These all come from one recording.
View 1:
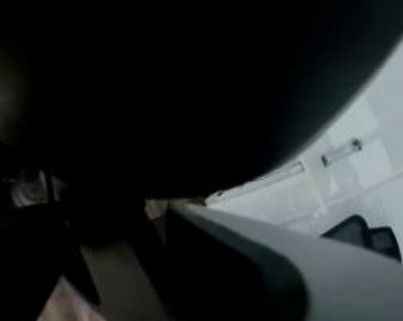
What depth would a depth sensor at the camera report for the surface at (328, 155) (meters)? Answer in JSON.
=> {"answer_m": 1.55}
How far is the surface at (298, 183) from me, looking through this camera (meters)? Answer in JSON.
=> {"answer_m": 1.53}
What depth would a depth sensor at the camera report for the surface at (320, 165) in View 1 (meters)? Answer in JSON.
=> {"answer_m": 1.54}
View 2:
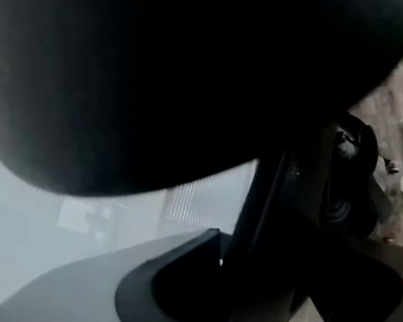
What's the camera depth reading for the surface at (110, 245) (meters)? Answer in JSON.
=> {"answer_m": 0.93}
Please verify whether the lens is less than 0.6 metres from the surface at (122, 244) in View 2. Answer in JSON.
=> {"answer": false}
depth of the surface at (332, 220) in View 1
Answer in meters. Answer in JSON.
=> {"answer_m": 1.55}
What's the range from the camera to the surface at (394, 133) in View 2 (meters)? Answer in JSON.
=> {"answer_m": 0.61}
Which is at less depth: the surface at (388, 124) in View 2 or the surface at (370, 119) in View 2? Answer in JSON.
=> {"answer": "surface at (388, 124) in View 2"}
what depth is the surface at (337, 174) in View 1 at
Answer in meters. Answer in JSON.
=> {"answer_m": 1.57}
